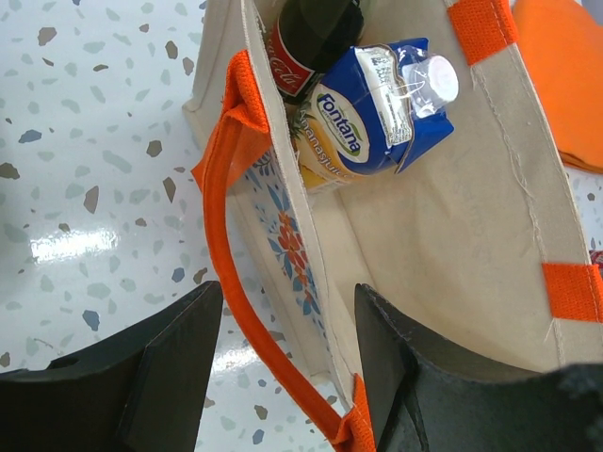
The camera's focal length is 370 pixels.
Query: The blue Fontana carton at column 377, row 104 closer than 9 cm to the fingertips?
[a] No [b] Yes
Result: [a] No
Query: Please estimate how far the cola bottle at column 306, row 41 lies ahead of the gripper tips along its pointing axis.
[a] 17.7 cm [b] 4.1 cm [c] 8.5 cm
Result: [a] 17.7 cm
